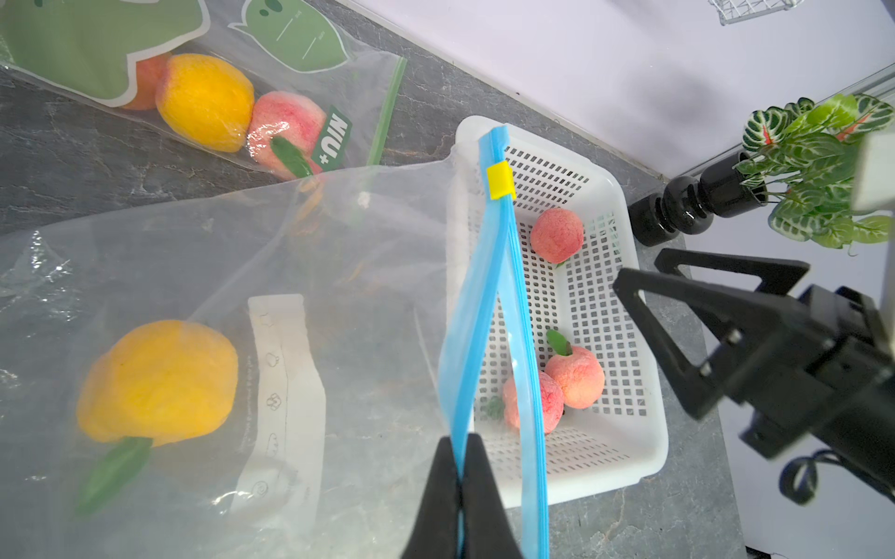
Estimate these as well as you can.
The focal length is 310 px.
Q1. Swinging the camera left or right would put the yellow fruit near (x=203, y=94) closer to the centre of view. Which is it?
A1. left

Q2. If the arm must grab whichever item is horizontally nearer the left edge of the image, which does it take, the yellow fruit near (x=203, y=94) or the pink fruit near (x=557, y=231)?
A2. the yellow fruit

